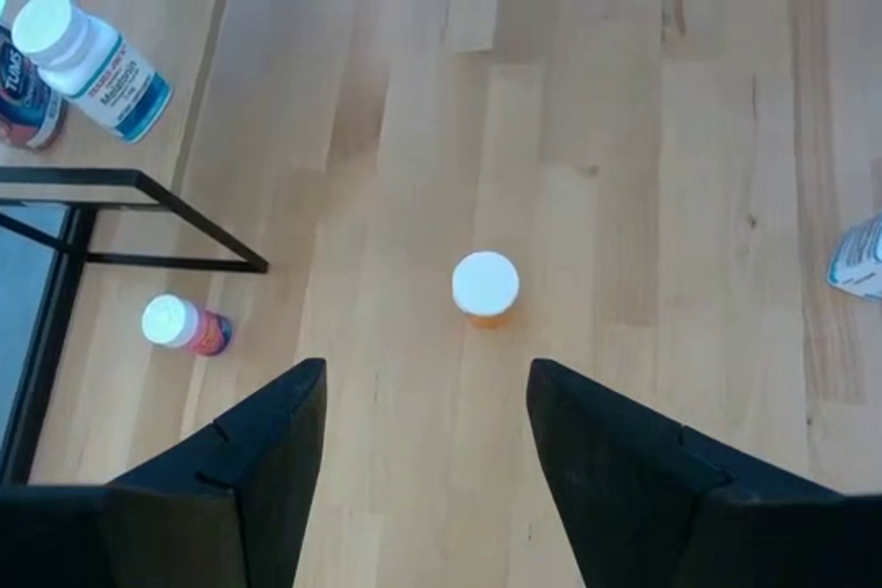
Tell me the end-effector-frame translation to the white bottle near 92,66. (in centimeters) 17.4 centimeters to the left / 7.8 centimeters up / 22.8 centimeters forward
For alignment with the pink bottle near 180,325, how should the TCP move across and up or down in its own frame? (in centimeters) 16.0 centimeters to the left / 10.0 centimeters down
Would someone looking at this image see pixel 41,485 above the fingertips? no
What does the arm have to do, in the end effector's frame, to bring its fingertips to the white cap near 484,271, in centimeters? 6.2 centimeters to the right / 5.3 centimeters down / 25.6 centimeters forward
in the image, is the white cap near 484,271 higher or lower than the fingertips higher
